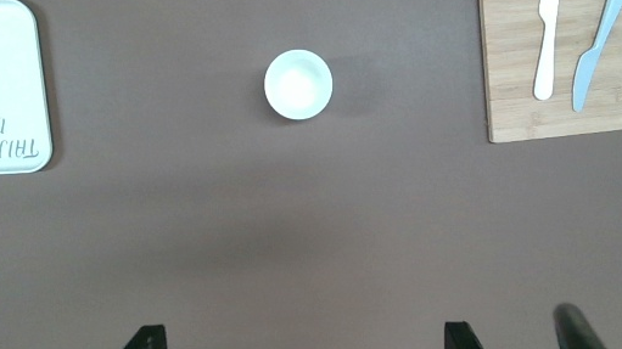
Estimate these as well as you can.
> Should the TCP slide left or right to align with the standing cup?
left
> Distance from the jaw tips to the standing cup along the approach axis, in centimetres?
40.5 centimetres
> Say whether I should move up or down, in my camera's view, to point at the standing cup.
up
